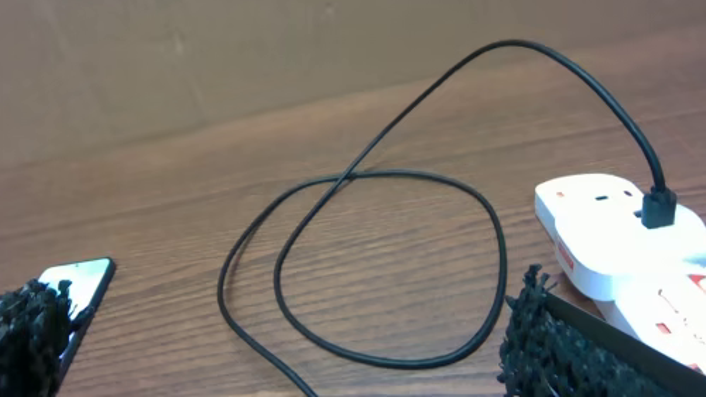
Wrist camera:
Is the black plug left or right of the robot hand?
right
Along the gripper's pointing direction, how far is the fingertip plane from the white adapter at (x=614, y=253) in m?
0.125 m
With 0.08 m more along my pointing direction, would I still be short of the black plug?
yep
For the white adapter at (x=614, y=253), what's the left/right correction for the gripper in m?
right 0.171 m
